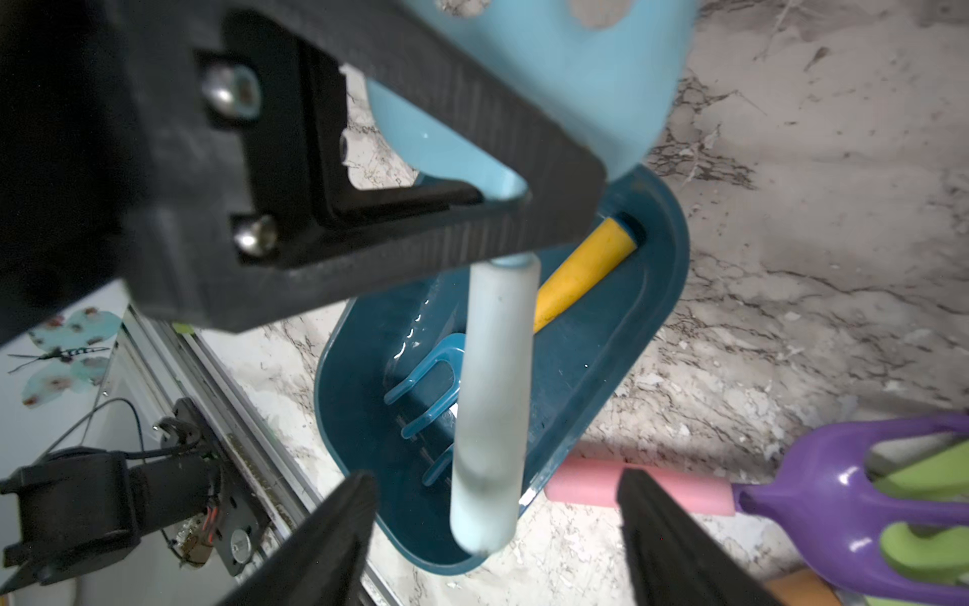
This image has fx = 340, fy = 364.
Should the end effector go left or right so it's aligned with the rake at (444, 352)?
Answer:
left
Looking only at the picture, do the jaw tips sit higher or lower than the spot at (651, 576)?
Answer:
higher
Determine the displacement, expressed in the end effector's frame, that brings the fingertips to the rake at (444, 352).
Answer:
39 mm to the left, 62 mm down and 156 mm forward
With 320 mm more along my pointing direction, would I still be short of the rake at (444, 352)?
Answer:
nope
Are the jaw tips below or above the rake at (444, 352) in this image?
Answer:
below
